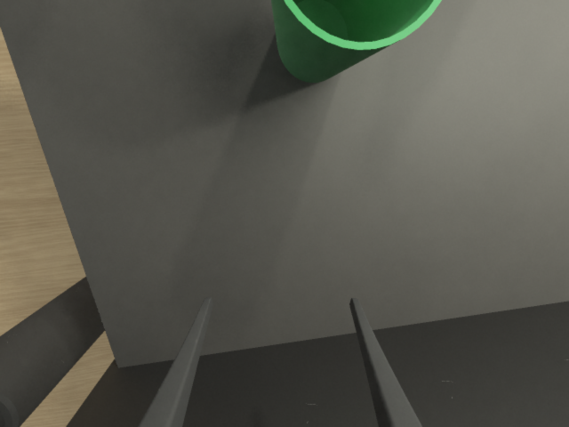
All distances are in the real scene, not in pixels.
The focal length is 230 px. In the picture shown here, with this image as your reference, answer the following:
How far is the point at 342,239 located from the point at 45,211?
1015 millimetres

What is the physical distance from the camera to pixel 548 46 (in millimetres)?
209

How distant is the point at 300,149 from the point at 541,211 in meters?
0.281

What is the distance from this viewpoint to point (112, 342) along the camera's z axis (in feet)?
0.790

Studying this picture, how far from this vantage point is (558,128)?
0.756ft

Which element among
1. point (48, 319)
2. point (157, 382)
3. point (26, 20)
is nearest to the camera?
point (26, 20)

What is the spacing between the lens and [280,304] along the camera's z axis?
250 mm

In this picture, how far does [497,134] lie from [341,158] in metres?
0.160

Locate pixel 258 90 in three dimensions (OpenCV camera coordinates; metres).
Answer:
(-0.022, -0.105, 0.194)

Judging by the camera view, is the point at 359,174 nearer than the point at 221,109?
No

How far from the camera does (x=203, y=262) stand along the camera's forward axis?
229mm

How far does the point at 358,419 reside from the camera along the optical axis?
0.604 feet

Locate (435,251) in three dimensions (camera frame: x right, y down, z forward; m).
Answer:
(0.168, 0.042, 0.252)

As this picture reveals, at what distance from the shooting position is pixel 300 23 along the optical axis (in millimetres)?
102

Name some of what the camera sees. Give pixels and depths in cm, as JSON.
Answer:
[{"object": "cup", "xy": [344, 22], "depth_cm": 18.4}]

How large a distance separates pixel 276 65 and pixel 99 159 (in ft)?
0.562

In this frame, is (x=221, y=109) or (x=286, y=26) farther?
(x=221, y=109)

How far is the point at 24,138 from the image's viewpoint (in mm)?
706
